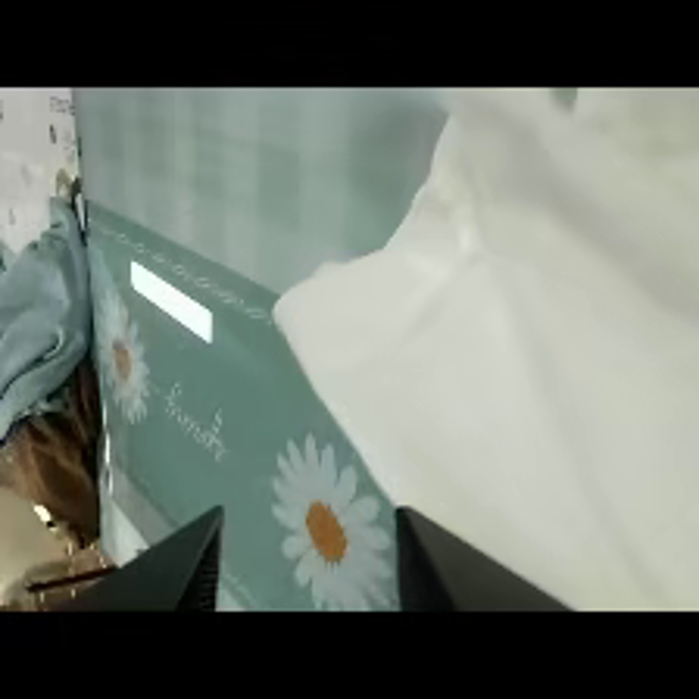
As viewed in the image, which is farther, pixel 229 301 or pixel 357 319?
pixel 229 301

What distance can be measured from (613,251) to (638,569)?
0.11 metres

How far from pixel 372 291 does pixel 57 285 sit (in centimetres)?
49.6

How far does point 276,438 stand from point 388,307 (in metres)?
0.15

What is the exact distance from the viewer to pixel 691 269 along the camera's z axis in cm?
20.2

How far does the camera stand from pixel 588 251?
233 mm

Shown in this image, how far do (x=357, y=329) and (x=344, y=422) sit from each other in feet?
0.18

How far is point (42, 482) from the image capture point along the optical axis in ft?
2.66

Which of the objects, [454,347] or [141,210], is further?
[141,210]

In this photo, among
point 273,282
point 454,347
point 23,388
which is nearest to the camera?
point 454,347

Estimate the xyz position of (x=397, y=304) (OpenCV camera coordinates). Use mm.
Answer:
(43, -39, 328)

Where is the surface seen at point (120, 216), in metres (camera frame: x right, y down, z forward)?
(-0.156, -0.147, 0.610)

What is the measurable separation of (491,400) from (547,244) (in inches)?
2.75

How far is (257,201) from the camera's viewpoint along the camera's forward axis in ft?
1.36

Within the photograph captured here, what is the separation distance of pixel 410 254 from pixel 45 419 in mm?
588

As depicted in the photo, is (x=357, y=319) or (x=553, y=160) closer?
(x=553, y=160)

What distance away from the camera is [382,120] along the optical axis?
30.6cm

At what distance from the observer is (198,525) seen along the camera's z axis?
0.18m

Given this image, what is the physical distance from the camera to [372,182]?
1.057 ft

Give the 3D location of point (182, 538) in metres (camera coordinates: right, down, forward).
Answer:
(-0.029, 0.035, 0.169)

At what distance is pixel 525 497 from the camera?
0.936ft

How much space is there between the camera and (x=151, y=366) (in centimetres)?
62.3

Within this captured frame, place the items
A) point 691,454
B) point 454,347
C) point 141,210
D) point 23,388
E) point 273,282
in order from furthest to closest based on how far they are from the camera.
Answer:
1. point 23,388
2. point 141,210
3. point 273,282
4. point 454,347
5. point 691,454
